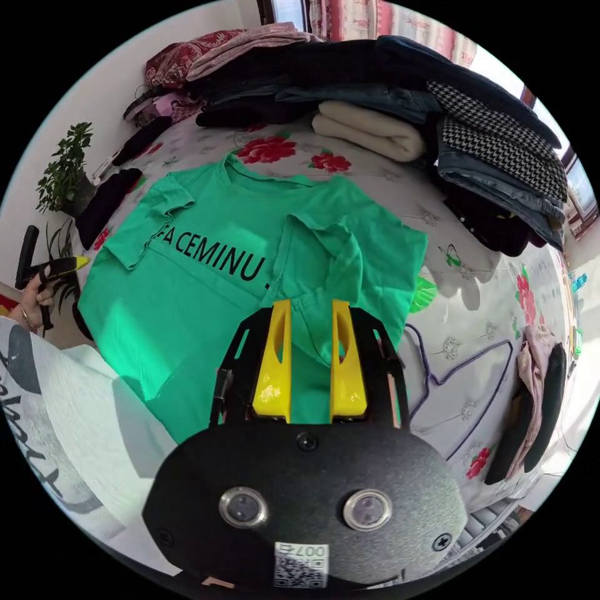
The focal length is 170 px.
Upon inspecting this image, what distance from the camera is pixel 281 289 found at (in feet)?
0.661

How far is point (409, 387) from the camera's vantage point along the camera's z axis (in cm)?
17.7

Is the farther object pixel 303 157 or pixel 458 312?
pixel 303 157

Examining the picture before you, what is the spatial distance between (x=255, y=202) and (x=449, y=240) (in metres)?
0.329

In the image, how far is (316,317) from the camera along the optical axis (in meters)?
0.192

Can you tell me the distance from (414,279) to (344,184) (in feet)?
0.584

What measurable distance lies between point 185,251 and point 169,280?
4.9 centimetres

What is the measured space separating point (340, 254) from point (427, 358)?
6.75 inches

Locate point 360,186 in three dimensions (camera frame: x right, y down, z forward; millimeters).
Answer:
(103, -207, 251)

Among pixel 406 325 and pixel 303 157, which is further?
pixel 303 157

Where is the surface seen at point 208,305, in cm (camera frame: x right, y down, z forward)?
(-11.4, -0.1, 19.8)

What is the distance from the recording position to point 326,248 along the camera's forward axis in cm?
20.8

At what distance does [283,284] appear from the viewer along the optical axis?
203mm

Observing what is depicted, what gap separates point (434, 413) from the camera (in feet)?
0.547

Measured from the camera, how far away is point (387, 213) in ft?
0.732

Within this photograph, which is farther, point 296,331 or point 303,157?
point 303,157

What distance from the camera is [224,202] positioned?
0.240 m

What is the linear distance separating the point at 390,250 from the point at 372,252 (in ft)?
0.085

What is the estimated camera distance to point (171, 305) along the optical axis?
0.200 m

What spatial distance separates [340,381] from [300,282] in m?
0.149

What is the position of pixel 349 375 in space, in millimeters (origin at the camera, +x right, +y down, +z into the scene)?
(20, 29, 70)
